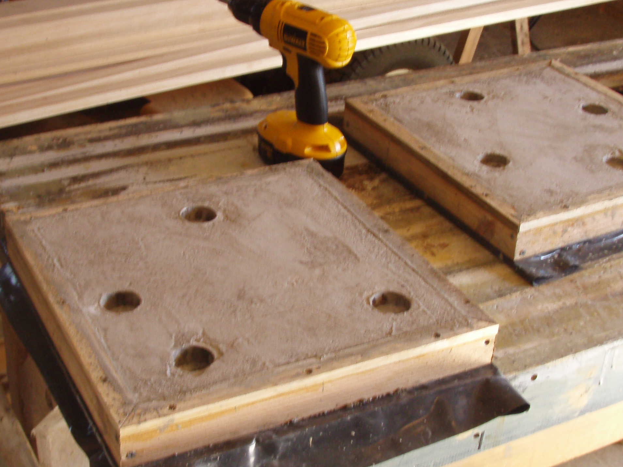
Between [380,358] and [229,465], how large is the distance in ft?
0.64

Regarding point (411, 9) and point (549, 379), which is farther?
point (411, 9)

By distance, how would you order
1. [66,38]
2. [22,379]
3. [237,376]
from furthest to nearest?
[66,38]
[22,379]
[237,376]

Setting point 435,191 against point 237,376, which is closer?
point 237,376

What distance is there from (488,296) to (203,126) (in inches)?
25.7

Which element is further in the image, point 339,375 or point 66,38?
point 66,38

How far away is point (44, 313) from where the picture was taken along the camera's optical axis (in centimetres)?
98

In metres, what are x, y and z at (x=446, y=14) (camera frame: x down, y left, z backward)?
(-0.60, -0.37, -2.24)

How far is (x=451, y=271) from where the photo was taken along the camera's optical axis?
1133 millimetres

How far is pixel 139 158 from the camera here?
1.35 m

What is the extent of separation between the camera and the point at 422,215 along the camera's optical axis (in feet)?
4.11

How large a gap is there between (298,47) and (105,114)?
1793mm

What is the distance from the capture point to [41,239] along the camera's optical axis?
1.03 meters

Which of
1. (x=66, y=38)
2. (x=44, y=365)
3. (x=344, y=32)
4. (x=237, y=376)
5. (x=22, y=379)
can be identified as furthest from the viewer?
(x=66, y=38)

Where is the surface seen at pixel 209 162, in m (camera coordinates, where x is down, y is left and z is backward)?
(-0.12, 0.17, -1.36)

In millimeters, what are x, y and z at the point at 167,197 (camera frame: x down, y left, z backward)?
(-50, 204, -1141)

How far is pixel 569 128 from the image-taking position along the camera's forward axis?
1322 millimetres

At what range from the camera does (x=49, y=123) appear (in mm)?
2856

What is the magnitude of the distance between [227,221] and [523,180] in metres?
0.44

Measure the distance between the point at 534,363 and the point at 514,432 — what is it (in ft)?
0.35

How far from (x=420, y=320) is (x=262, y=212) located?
297 millimetres

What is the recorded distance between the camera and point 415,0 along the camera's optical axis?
7.42ft

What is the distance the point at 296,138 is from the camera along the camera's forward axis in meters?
1.28
